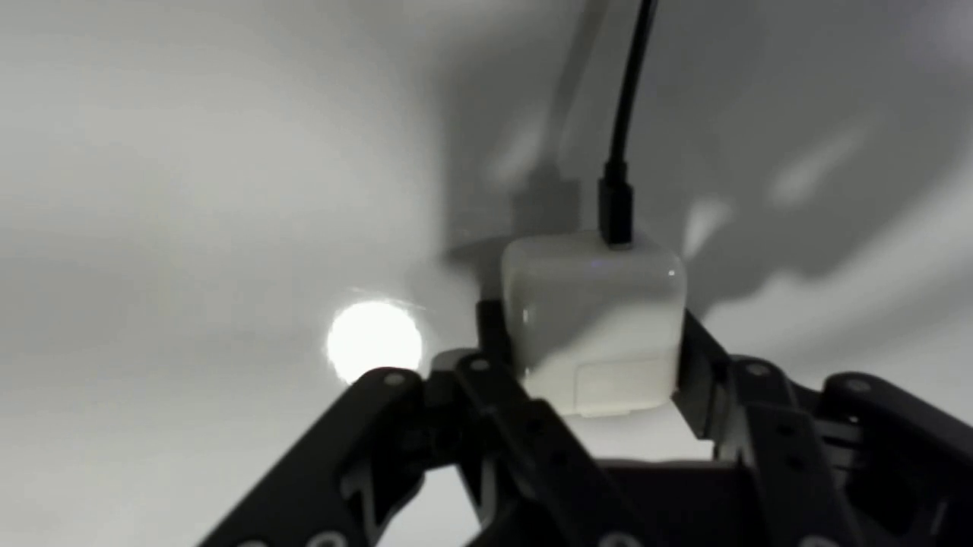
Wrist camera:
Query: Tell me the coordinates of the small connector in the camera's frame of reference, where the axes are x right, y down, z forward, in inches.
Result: [1.3, -0.7, 5.5]
